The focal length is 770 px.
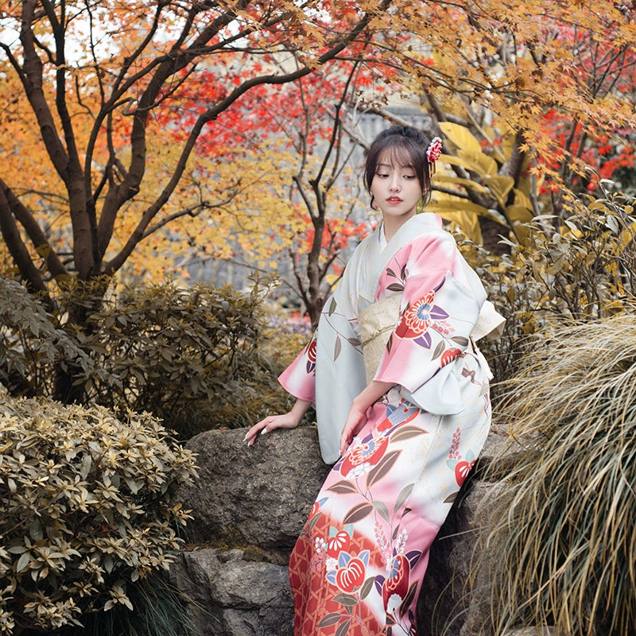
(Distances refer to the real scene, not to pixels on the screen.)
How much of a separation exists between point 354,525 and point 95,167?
790cm

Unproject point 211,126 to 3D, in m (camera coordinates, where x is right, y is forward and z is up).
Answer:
(-0.92, 6.71, 1.67)

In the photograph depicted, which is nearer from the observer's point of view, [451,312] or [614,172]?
[451,312]

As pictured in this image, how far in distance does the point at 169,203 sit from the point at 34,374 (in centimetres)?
284

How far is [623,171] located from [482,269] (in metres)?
6.76

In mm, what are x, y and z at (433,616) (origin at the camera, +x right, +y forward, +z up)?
(396, 2643, -1021)

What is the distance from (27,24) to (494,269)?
9.36 feet

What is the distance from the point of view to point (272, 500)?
301cm

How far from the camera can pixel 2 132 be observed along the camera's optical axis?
585 centimetres

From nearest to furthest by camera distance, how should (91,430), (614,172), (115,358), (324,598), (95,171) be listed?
(324,598), (91,430), (115,358), (95,171), (614,172)

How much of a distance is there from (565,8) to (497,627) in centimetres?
341

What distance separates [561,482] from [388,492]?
0.57 m

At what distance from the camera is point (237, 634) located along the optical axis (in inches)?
112

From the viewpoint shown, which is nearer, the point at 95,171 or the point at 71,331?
the point at 71,331

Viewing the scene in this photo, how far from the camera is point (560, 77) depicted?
3838mm

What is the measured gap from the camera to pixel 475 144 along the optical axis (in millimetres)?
6941

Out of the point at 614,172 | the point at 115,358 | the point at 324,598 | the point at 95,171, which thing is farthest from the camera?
the point at 614,172

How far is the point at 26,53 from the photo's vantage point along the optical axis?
4254 mm

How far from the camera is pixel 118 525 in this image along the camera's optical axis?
8.91 feet

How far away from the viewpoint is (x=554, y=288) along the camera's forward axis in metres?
3.78

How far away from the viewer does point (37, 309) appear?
3.50 meters

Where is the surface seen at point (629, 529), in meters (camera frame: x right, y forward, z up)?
(0.76, 1.88, -0.51)

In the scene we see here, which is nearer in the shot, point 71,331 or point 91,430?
point 91,430
